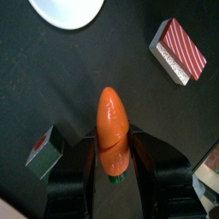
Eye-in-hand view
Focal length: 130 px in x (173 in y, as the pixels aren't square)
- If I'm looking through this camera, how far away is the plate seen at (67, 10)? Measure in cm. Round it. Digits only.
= 16
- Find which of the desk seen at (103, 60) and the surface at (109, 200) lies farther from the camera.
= surface at (109, 200)
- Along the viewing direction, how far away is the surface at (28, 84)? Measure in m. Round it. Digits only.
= 0.17
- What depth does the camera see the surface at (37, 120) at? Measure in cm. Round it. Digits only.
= 18
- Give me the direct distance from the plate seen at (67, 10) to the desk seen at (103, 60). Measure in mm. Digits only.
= 62
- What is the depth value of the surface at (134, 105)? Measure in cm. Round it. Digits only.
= 21
